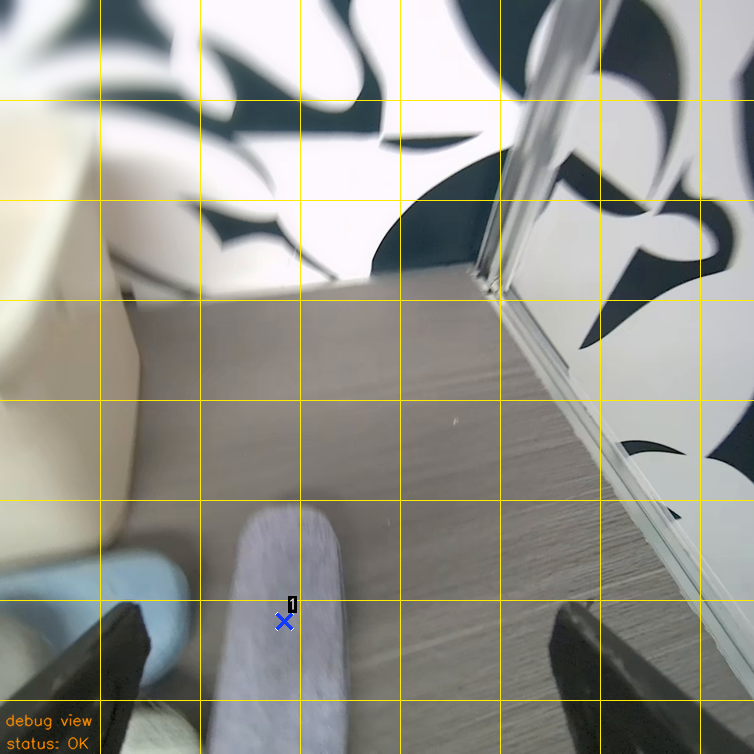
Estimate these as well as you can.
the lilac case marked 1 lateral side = Left.
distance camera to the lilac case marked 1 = 0.218 meters.
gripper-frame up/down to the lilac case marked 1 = Down 0.113 meters.
